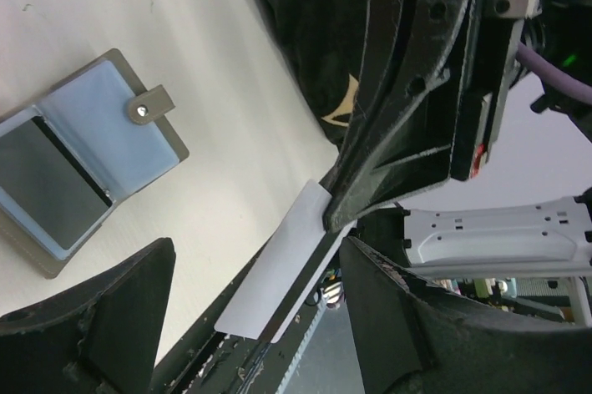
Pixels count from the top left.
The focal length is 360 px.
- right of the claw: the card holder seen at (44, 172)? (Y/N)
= N
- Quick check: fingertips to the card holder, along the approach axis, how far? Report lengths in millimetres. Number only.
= 94
